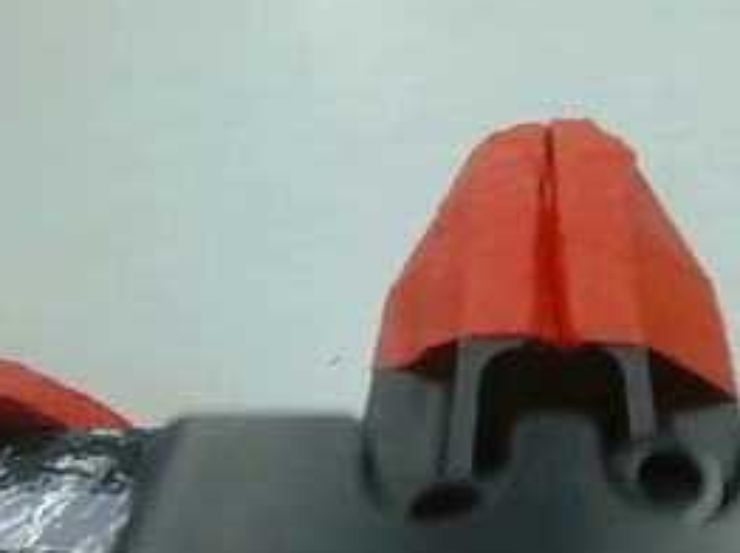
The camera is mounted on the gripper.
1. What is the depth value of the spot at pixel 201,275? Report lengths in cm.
27.0 centimetres
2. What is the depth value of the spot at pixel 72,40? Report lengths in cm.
44.6 centimetres
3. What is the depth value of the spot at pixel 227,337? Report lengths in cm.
24.4 centimetres
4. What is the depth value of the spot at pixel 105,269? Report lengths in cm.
28.3 centimetres
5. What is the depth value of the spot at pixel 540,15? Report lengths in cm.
36.1 centimetres
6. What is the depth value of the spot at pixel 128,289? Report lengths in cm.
27.2 centimetres
